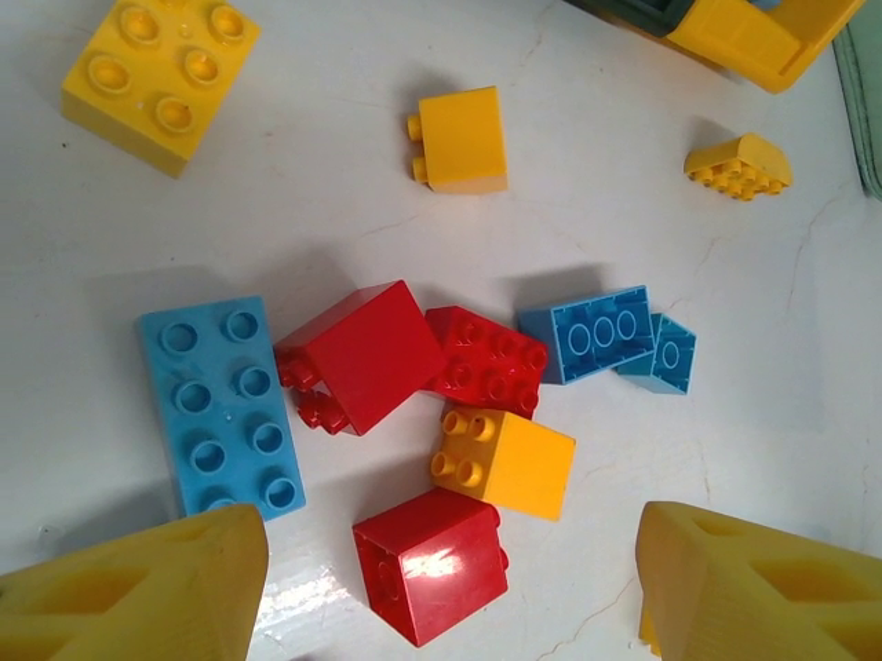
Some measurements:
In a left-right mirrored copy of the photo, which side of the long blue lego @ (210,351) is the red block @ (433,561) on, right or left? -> left
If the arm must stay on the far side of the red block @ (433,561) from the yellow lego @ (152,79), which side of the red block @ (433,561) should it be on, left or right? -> right
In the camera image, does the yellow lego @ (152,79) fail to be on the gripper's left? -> no
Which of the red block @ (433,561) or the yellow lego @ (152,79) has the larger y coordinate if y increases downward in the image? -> the red block
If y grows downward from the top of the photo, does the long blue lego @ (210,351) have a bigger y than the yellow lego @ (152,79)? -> yes
